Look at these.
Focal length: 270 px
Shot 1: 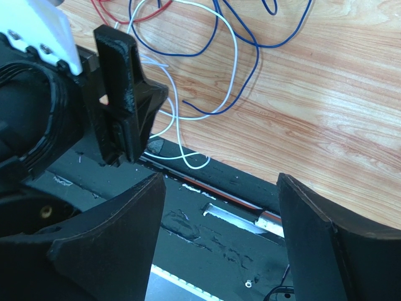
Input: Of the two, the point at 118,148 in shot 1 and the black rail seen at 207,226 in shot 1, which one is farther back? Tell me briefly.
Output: The black rail seen at 207,226 in shot 1, by depth.
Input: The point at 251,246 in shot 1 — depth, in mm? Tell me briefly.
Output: Approximately 285 mm.
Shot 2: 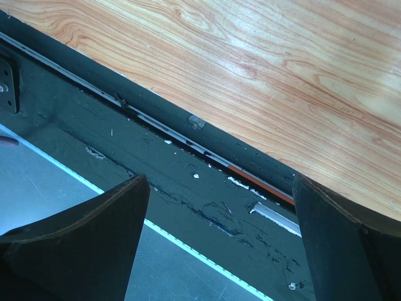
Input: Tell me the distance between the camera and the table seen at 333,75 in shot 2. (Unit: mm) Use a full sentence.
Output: The camera is 177 mm from the table seen at 333,75 in shot 2.
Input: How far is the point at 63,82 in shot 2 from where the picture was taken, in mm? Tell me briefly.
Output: 304 mm, roughly.
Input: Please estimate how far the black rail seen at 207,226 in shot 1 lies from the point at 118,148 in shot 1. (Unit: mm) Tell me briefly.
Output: My estimate is 147 mm.
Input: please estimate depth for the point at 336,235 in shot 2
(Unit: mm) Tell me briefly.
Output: I'd say 87 mm.
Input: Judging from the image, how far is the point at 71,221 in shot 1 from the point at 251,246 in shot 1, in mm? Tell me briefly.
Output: Roughly 234 mm.
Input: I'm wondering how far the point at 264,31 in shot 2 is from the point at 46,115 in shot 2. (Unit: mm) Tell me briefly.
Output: Around 279 mm.
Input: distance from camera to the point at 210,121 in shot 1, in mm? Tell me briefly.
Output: Its depth is about 274 mm.
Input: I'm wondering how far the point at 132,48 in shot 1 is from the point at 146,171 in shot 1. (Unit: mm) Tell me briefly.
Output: Somewhere around 182 mm.
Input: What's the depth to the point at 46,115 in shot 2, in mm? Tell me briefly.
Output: About 338 mm from the camera.
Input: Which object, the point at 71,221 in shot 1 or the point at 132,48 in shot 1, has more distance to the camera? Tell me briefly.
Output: I'd go with the point at 132,48 in shot 1.
